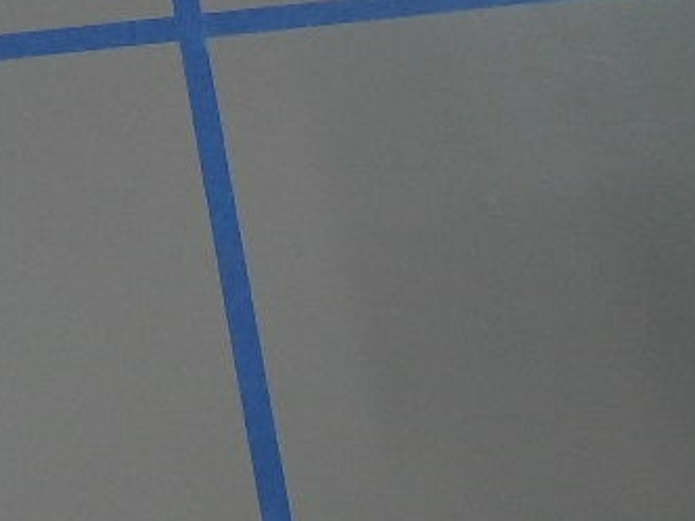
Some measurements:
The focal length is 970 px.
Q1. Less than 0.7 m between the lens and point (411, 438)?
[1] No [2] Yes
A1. 2

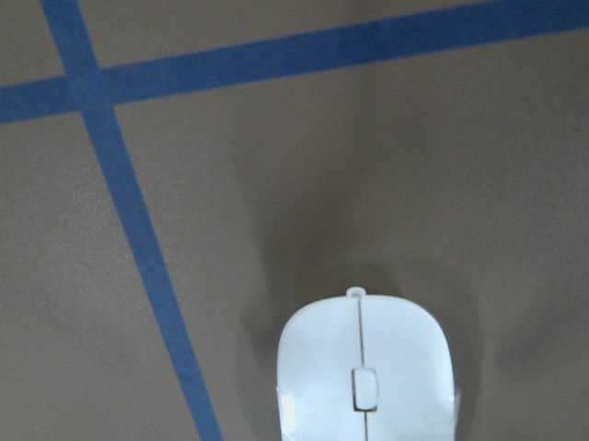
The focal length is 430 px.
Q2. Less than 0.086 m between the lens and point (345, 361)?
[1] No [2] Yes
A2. 1

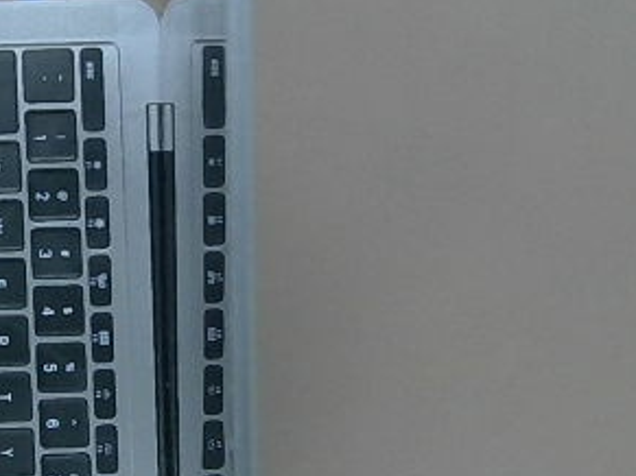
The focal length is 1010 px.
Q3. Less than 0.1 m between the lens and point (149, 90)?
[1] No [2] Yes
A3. 1

